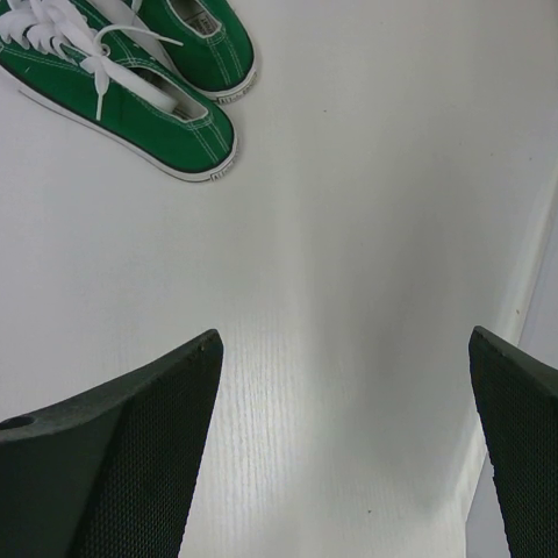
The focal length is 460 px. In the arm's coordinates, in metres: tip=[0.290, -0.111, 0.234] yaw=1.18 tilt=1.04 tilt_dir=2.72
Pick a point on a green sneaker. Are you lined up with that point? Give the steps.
Green sneaker: at (76, 63)
Where the gripper would land if it went straight down: (329, 346)
Offset right in the picture ≈ -0.185 m
Offset up in the picture ≈ 0.202 m
Picture right, in the arm's axes = (cos(yaw), sin(yaw)) = (cos(1.18), sin(1.18)) = (0.381, 0.925)
Picture up, in the arm's axes = (-sin(yaw), cos(yaw)) = (-0.925, 0.381)
Move = offset right · picture right + offset up · picture up = -0.185 · (0.381, 0.925) + 0.202 · (-0.925, 0.381) = (-0.257, -0.094) m
Goal = tip + move = (0.290, -0.111) + (-0.257, -0.094) = (0.033, -0.205) m
Length of the move = √((-0.257)² + (-0.094)²) = 0.274 m
Lined up (within 0.02 m)? 0.274 ≥ 0.02, so no
